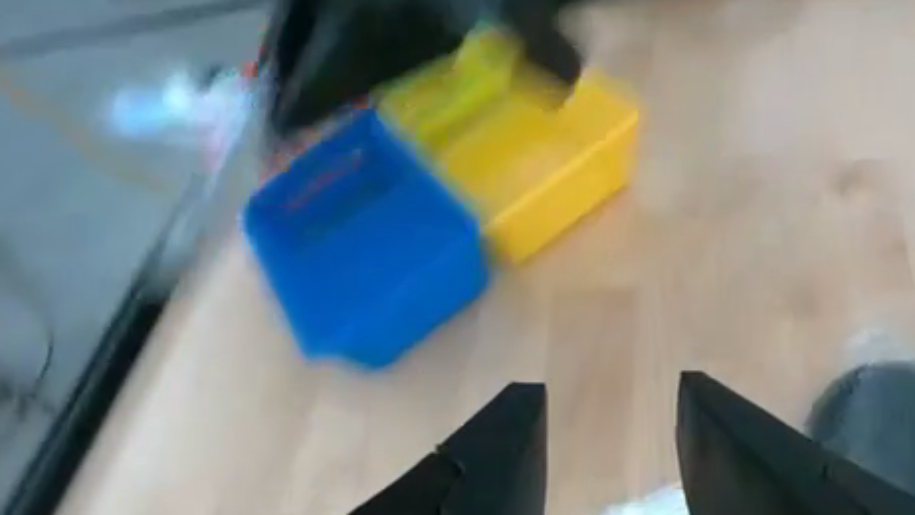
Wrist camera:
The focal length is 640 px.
Is the gripper lined up with the yellow bin near (531, 153) to within 50 mm?
1) Yes 2) No
Answer: 1)
Please estimate how far the blue bin near (365, 236) lies ahead of the gripper tips along its pointing axis.
1) 162 mm 2) 332 mm
Answer: 2)
Tell me how much farther the gripper must advance to line up with the yellow bin near (531, 153).
1) 359 mm 2) 219 mm
Answer: 1)
Work out how far left or right the blue bin near (365, 236) is from the claw.
1) right by 138 mm 2) left by 138 mm
Answer: 2)
